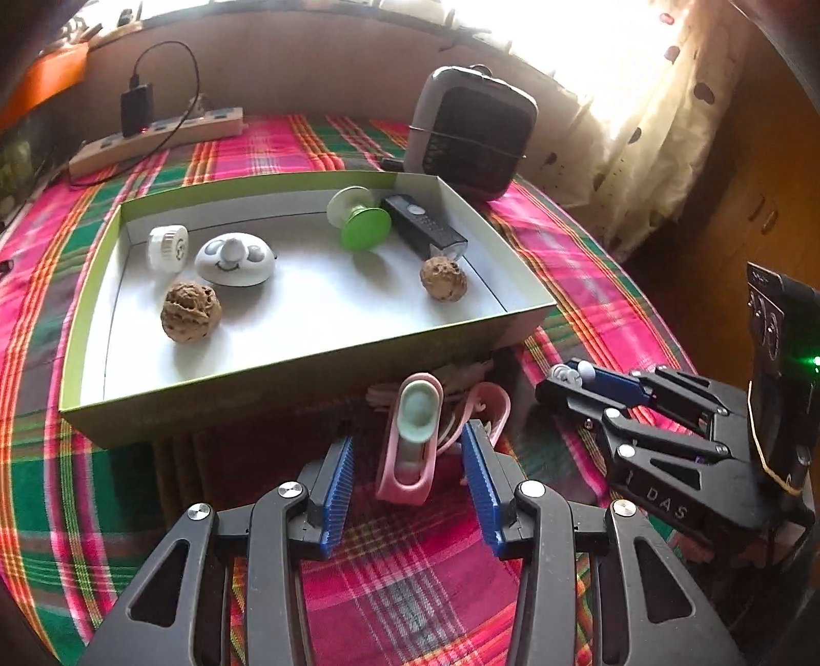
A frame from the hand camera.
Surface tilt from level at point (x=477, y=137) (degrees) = 81 deg
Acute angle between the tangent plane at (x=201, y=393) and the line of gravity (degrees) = 1 deg
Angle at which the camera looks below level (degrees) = 47 deg
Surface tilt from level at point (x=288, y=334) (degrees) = 2 deg
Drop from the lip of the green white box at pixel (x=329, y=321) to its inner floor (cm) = 3.6 cm
